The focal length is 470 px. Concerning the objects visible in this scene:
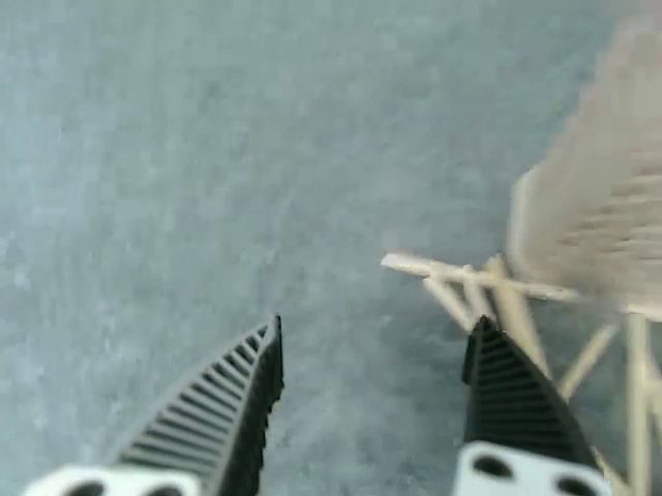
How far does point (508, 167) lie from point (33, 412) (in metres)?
0.251

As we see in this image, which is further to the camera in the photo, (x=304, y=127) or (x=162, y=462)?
(x=304, y=127)

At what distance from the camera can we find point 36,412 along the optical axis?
21.6 cm

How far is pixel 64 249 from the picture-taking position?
0.750 ft

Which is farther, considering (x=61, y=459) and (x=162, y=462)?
(x=61, y=459)

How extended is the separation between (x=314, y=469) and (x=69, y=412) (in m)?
0.115

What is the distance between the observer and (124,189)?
9.14 inches

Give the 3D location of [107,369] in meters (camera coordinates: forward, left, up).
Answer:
(0.219, 0.100, -0.057)

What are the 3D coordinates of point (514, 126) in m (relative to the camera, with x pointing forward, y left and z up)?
(0.232, -0.095, 0.059)

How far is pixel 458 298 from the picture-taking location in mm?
215

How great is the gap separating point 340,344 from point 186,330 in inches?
2.85

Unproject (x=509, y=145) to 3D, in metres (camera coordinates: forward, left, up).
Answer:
(0.231, -0.092, 0.050)

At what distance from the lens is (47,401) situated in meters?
0.217

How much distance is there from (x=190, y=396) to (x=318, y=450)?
135 millimetres

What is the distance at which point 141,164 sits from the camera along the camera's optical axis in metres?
0.234

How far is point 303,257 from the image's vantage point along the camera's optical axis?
22.4cm

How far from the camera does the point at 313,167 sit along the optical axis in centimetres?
23.1

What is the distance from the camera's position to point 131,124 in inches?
9.36

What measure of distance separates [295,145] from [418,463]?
15.8 centimetres

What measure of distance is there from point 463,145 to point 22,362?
0.235 meters
